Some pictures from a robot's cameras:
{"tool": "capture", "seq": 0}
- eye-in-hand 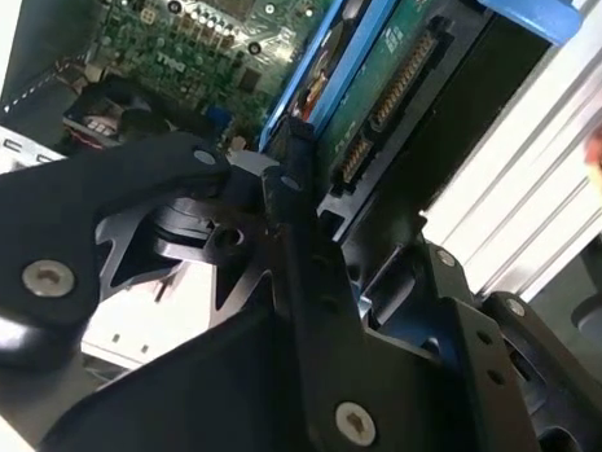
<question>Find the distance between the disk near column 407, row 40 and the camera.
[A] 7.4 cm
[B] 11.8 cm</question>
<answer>[B]</answer>
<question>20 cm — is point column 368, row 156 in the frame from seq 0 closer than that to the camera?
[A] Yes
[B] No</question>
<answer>[A]</answer>
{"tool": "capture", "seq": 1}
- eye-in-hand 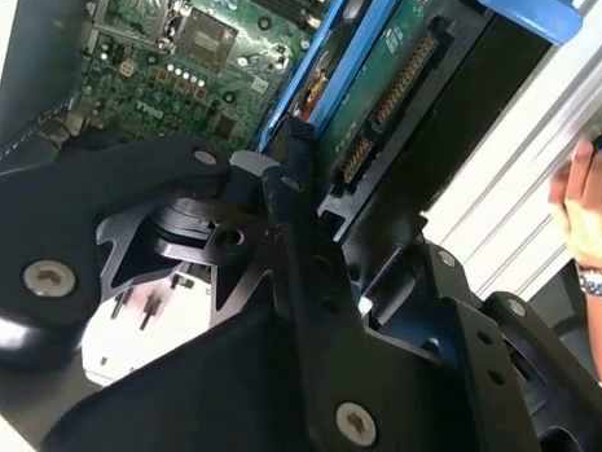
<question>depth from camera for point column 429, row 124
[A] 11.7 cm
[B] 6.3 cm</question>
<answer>[A]</answer>
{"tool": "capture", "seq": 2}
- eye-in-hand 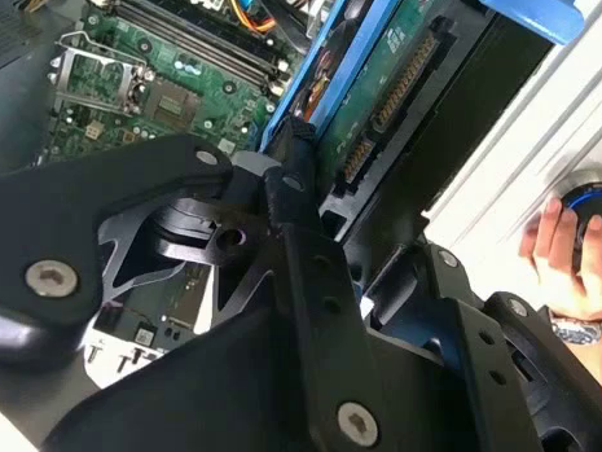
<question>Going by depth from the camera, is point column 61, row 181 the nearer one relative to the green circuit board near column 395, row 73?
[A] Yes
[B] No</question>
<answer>[A]</answer>
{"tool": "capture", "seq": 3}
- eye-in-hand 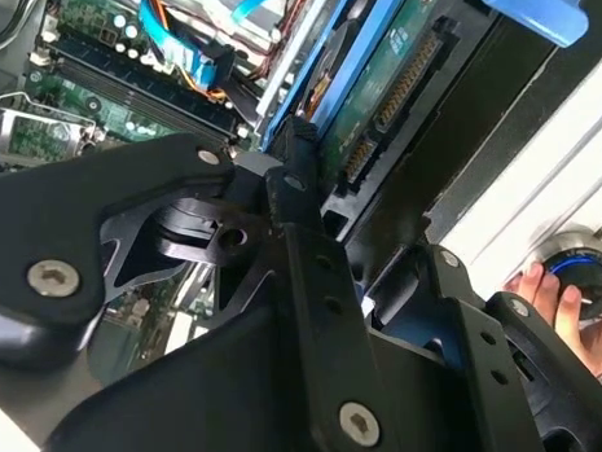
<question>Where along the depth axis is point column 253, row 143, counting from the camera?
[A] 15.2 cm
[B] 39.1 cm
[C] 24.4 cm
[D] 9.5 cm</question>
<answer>[B]</answer>
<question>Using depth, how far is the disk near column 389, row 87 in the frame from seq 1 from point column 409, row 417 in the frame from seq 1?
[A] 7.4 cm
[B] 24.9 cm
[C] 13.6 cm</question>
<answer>[A]</answer>
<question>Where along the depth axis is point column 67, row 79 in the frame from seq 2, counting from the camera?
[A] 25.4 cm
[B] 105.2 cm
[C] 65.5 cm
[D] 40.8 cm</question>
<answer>[D]</answer>
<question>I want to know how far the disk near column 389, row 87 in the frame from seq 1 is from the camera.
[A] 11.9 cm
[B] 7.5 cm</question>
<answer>[A]</answer>
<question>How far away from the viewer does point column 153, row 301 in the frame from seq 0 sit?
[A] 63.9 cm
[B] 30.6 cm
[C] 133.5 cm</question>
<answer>[A]</answer>
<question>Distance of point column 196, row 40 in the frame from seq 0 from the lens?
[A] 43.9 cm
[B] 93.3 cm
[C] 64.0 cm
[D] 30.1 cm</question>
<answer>[A]</answer>
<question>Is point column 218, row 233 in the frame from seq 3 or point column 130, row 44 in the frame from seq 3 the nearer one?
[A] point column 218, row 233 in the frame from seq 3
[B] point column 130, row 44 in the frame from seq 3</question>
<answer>[A]</answer>
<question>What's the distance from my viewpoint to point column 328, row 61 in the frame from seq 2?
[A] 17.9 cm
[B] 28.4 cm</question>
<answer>[A]</answer>
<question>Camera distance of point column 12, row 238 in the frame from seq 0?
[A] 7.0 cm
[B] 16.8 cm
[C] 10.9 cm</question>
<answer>[A]</answer>
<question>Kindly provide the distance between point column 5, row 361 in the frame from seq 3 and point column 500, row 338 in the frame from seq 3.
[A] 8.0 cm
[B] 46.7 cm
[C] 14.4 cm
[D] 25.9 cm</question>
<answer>[A]</answer>
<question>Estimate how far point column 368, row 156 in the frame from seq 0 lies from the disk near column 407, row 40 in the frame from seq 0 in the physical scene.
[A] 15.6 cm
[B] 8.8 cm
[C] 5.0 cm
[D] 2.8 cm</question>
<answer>[D]</answer>
